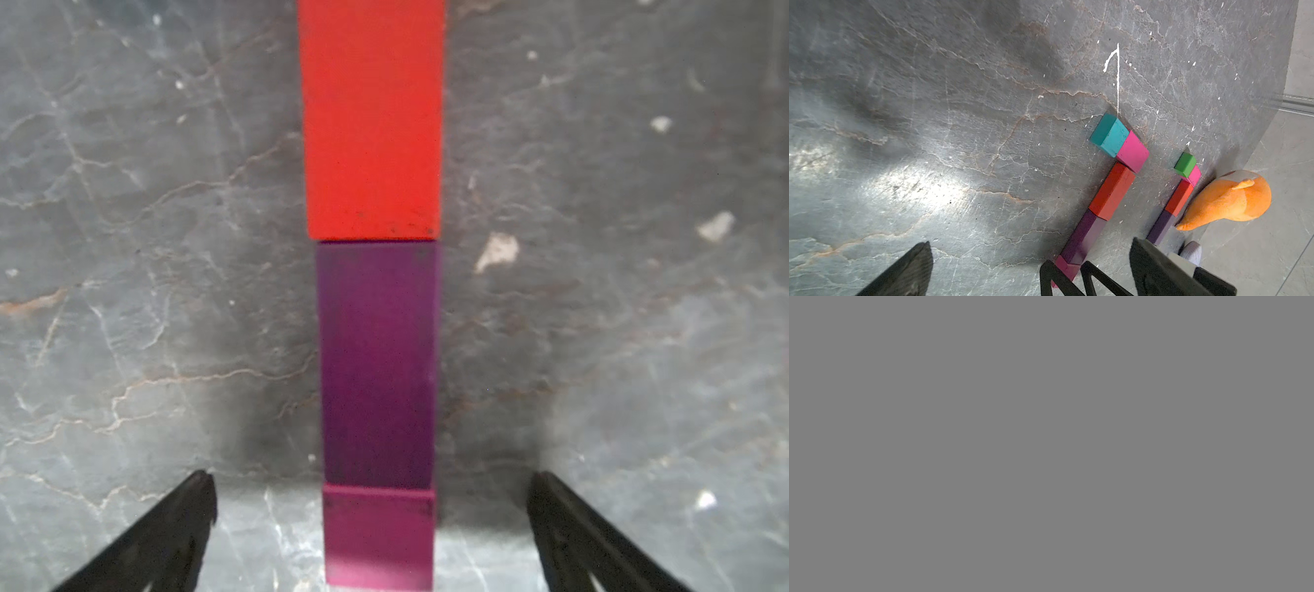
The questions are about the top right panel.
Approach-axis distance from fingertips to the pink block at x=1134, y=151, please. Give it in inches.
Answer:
5.1 in
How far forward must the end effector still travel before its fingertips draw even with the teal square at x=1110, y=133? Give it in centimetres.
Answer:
10.9 cm
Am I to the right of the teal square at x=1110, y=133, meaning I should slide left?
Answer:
No
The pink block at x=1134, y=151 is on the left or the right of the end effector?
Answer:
Right
